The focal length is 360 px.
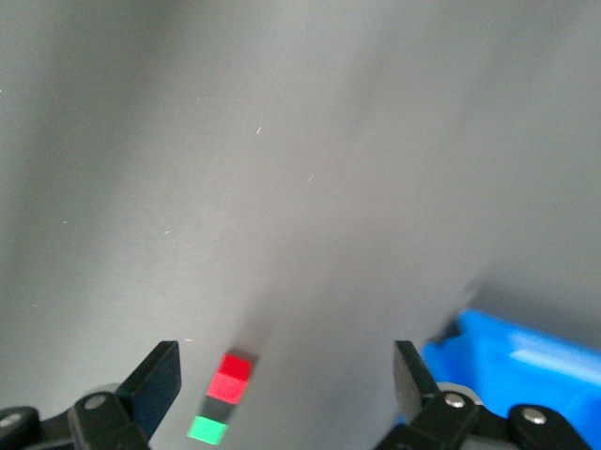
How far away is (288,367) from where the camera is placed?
0.447 metres

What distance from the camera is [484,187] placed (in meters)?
0.380

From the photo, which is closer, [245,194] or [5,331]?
[245,194]

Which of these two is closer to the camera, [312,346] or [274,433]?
[312,346]

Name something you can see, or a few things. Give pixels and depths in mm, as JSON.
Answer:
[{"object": "red cube", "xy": [229, 376], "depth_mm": 409}]

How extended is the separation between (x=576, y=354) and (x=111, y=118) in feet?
1.729

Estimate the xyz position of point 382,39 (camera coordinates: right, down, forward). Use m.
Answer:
(0.074, -0.173, 0.334)

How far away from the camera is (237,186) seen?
37.5 cm

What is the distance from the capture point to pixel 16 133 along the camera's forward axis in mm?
353

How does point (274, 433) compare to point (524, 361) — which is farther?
point (274, 433)

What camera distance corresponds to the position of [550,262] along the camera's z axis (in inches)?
16.05

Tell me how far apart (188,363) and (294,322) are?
0.465ft

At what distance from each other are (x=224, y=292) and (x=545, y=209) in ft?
1.192

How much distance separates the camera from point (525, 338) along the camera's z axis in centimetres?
37.1

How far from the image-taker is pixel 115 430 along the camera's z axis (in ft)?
0.292

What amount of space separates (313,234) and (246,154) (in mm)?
110

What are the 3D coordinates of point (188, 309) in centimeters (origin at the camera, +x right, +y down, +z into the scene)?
(-13.3, 9.7, 42.0)

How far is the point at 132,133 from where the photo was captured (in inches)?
14.01
